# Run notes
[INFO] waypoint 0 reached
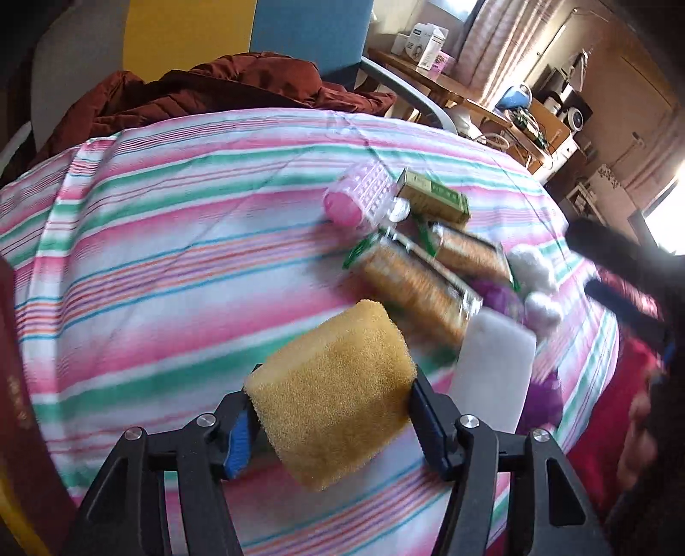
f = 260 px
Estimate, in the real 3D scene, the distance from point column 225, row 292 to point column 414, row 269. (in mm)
126 mm.

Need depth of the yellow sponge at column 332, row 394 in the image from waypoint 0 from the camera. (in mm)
93 mm.

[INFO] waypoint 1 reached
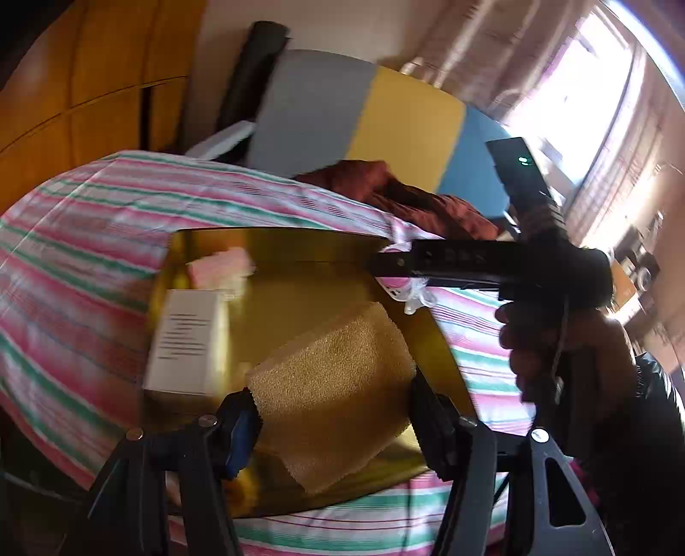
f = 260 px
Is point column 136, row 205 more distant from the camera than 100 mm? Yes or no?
Yes.

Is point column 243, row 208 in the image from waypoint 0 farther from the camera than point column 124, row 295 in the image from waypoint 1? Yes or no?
No.

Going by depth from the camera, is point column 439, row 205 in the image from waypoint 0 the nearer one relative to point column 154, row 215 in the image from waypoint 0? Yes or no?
No.

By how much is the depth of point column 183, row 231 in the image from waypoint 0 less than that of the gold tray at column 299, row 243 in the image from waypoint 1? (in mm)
167 mm.

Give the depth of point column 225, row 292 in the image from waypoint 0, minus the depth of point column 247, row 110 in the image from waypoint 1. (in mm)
-673 mm.

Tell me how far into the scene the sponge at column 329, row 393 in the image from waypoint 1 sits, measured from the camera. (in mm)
97 mm.

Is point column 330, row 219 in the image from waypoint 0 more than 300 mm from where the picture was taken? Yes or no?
No.

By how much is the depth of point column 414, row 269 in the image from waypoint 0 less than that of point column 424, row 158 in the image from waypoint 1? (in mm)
706 mm.

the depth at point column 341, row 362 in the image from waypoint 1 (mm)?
102 mm.

